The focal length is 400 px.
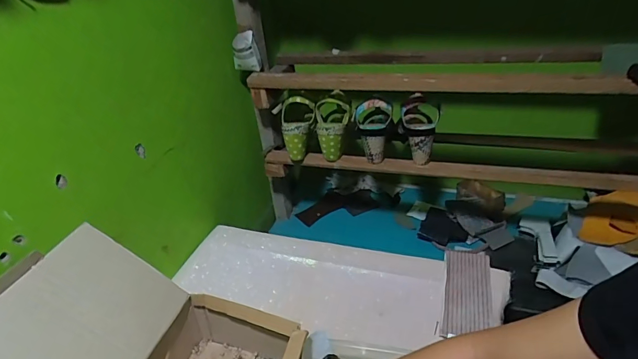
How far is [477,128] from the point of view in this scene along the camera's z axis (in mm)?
1020

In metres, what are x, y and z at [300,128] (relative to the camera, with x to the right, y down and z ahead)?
(-0.041, -0.114, 0.900)

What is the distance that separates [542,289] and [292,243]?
21.52 inches

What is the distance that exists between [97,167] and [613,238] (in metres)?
1.032

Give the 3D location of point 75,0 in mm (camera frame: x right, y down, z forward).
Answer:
(-336, -246, 550)

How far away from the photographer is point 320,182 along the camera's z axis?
132.1 centimetres

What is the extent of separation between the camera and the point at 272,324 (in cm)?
57.6

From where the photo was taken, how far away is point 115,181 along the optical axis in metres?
0.664

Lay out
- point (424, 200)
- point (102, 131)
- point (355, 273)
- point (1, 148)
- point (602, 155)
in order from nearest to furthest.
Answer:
point (1, 148)
point (102, 131)
point (355, 273)
point (602, 155)
point (424, 200)

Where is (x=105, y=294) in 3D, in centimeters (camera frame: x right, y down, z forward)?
(-29.5, 15.8, 55.1)

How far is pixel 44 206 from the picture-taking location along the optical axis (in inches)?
21.13

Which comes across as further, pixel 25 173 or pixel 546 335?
pixel 25 173

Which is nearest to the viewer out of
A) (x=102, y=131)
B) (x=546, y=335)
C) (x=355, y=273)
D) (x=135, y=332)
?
(x=546, y=335)

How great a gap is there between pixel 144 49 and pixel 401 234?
2.477ft

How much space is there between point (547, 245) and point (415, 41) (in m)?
0.586

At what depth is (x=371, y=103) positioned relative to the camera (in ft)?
2.819

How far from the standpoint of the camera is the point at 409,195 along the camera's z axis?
1.225 metres

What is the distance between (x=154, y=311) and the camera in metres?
0.573

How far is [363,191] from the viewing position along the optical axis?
4.129 feet

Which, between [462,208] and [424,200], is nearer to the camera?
[462,208]

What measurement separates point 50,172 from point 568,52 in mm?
974

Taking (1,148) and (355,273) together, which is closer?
(1,148)

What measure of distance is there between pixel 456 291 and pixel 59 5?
748 mm
